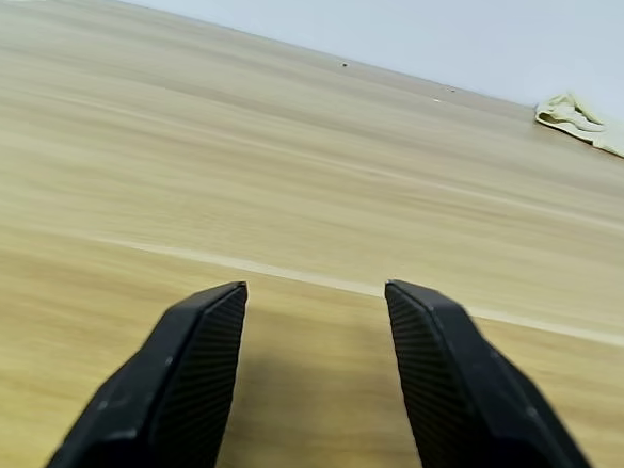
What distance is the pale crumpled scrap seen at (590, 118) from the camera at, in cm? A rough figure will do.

About 53cm

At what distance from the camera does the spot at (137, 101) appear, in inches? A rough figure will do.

About 10in

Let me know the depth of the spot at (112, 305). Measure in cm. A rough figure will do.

About 11cm

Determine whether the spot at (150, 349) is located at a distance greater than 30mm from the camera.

Yes

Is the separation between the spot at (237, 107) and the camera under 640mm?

Yes

